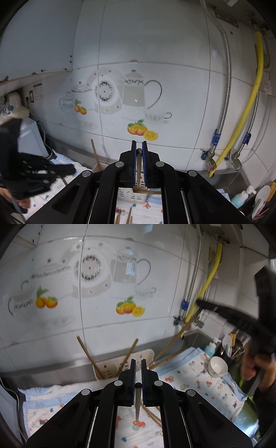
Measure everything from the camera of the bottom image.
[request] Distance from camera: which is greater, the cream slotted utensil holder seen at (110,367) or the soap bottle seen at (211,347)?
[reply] The farther one is the soap bottle.
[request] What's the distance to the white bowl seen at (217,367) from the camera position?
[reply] The camera is 47 cm from the white bowl seen at (217,367).
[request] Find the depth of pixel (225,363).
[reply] Estimated at 44 cm.
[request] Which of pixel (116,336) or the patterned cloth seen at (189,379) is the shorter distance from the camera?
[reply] Pixel (116,336) sits closer.
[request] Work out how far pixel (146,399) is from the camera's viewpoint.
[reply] Estimated at 7 cm.
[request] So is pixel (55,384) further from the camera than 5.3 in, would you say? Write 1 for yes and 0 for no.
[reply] 1
